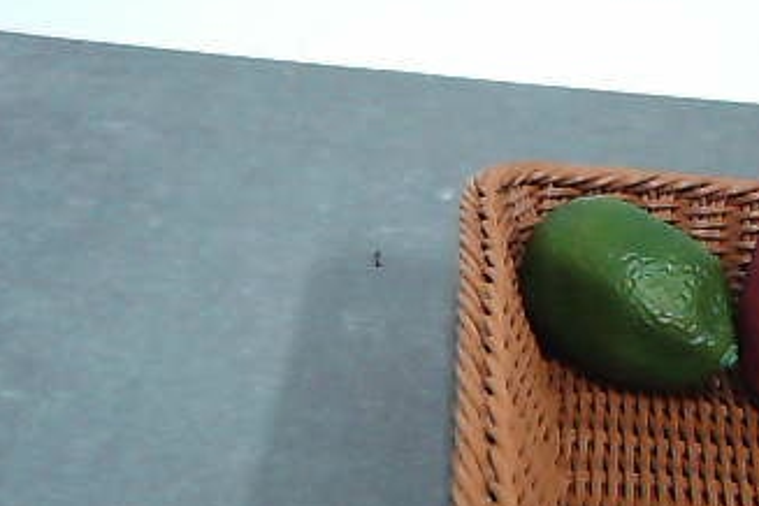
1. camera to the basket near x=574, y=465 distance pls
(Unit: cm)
about 33.3 cm
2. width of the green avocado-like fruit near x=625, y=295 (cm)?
about 5.7 cm
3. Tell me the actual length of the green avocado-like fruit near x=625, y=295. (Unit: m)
about 0.082 m
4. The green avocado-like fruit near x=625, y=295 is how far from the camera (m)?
about 0.346 m
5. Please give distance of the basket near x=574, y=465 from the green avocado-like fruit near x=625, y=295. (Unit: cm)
about 5.9 cm
